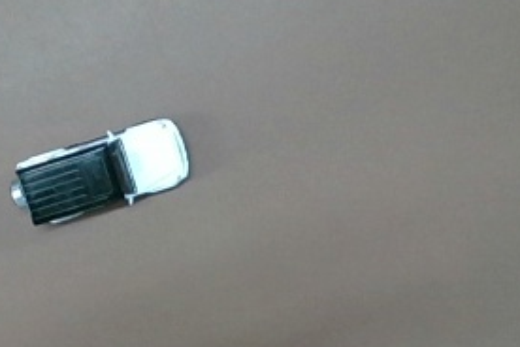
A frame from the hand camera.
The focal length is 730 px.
breadth of the car (inches): 2.0
depth at the car (inches): 21.6
longest side of the car (inches): 5.4
